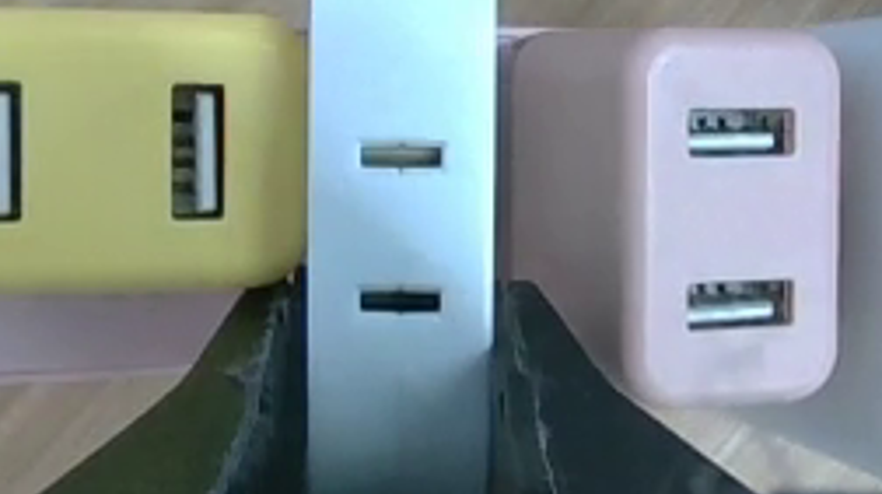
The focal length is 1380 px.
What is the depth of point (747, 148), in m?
0.141
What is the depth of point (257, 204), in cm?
13.3
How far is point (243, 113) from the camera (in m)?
0.133
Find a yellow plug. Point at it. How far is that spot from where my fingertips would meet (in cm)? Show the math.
Where the fingertips would meet: pixel (399, 316), depth ≈ 14.9 cm
Yellow plug: pixel (50, 148), depth ≈ 13.0 cm
Ahead = object depth − fingertip depth = 13.0 − 14.9 = -1.9 cm
Right of the fingertips ≈ -3.3 cm
Down from the fingertips ≈ -1.8 cm
Straight-line distance = √(ahead² + right² + down²) = √((-1.9)² + (-3.3)² + (-1.8)²) = 4.2 cm
